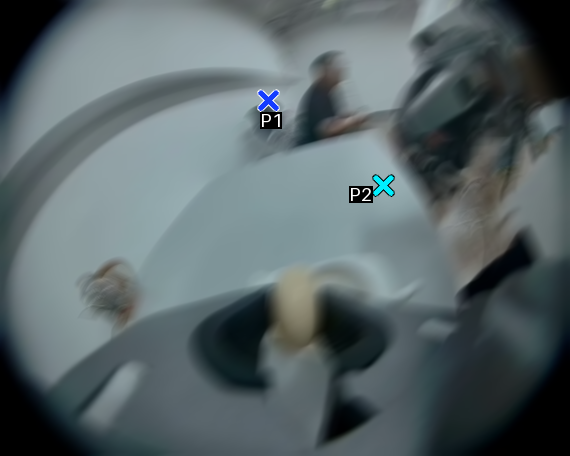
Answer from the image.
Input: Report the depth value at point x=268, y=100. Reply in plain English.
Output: The range from the camera to point x=268, y=100 is 1488 mm.
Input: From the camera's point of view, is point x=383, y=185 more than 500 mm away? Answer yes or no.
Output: no
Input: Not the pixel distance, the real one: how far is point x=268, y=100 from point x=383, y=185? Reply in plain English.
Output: As the crow flies, point x=268, y=100 to point x=383, y=185 is 2138 mm.
